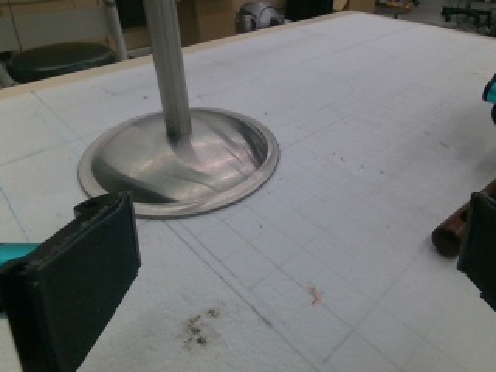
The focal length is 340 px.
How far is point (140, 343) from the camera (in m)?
0.14
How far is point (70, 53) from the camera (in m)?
1.07
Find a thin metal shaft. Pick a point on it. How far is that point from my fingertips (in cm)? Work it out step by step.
Where the fingertips would meet: pixel (293, 208), depth ≈ 11.4 cm
Thin metal shaft: pixel (174, 120), depth ≈ 25.2 cm
Forward = object depth - fingertip depth = 25.2 - 11.4 = 13.8 cm
Right of the fingertips ≈ -7.8 cm
Down from the fingertips ≈ -5.7 cm
Distance = √(forward² + right² + down²) = √(13.8² + (-7.8)² + (-5.7)²) = 16.8 cm
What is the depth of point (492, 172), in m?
0.26
